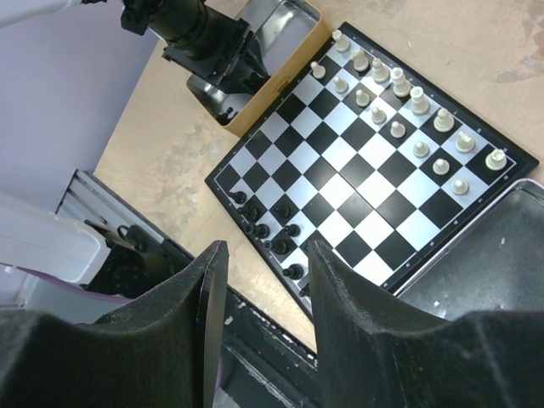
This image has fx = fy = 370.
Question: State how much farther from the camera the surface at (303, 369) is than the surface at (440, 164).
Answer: around 5.8 centimetres

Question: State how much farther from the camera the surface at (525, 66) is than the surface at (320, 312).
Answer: around 27.8 centimetres

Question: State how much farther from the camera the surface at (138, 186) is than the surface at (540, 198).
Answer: around 26.3 centimetres

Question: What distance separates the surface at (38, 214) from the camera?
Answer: around 34.7 centimetres

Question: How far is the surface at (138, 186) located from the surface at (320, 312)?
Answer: around 56.6 centimetres

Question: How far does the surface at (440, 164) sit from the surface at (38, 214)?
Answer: around 39.7 centimetres

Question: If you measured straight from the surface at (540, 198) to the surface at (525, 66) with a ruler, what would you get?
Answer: around 14.1 centimetres

